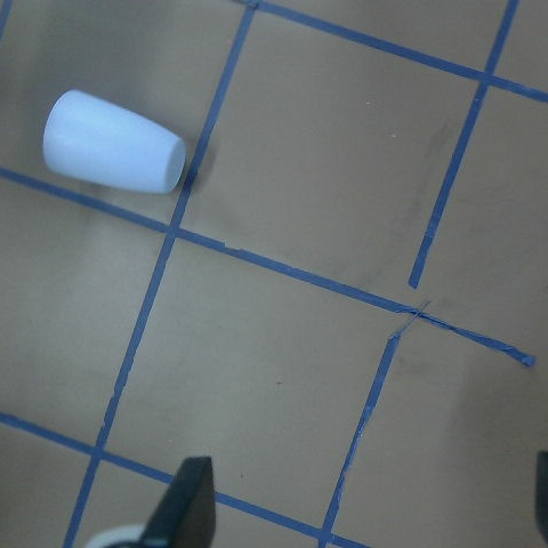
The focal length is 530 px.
Vertical end effector aim correction toward the cup located at (97, 142) (wrist cam): up
forward gripper travel left to the cup located at (97, 142) (mm): 317
the cup located at (97, 142) left/right of gripper: left
